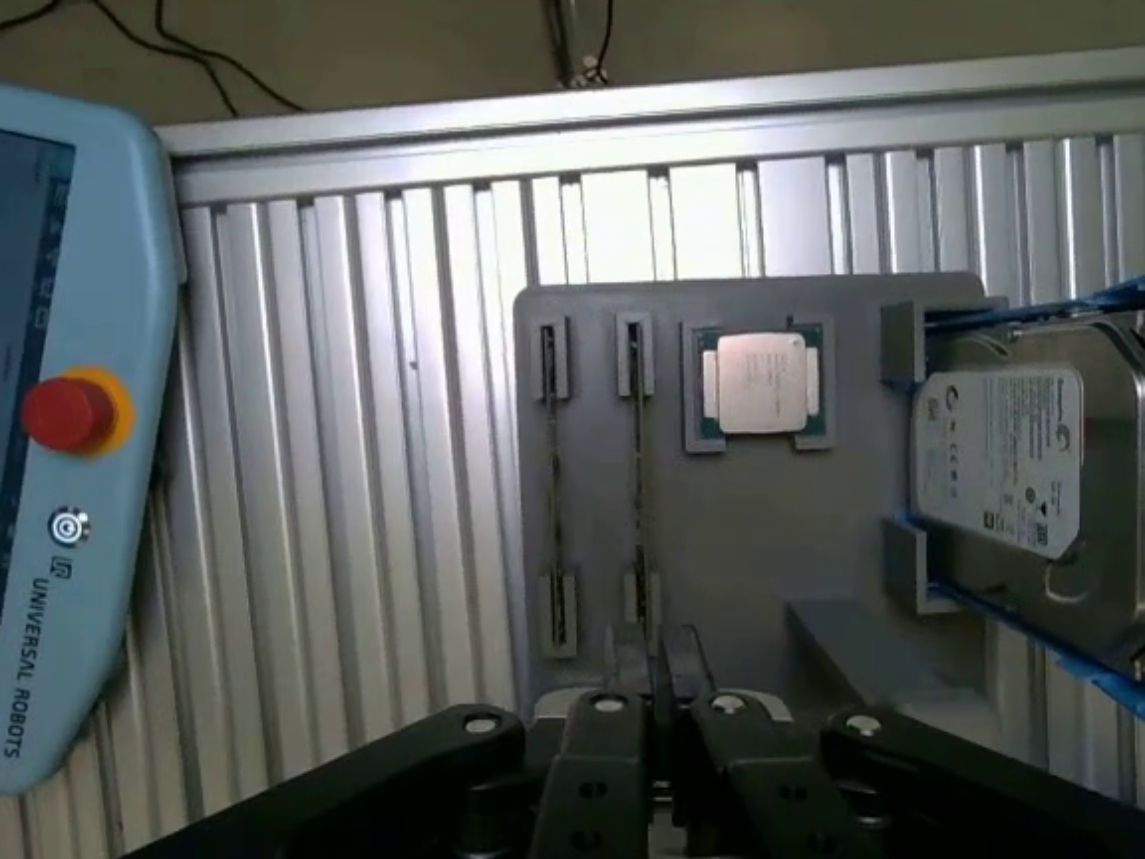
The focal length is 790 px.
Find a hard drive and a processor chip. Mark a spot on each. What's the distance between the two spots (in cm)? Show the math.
Hard drive: at (1038, 490), depth ≈ 24.7 cm
Processor chip: at (760, 378), depth ≈ 33.3 cm
Offset across the image ≈ 8.1 cm
Depth offset = 33.3 - 24.7 = 8.6 cm
Distance = sqrt(offset across the image^2 + depth offset^2) = sqrt(8.1^2 + 8.6^2) = 11.8 cm
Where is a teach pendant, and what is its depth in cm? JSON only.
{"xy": [36, 420], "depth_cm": 30.1}
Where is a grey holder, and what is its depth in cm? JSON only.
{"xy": [794, 577], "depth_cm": 35.1}
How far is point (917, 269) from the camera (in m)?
0.350
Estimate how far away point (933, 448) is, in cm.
31.8
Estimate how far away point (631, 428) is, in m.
0.348
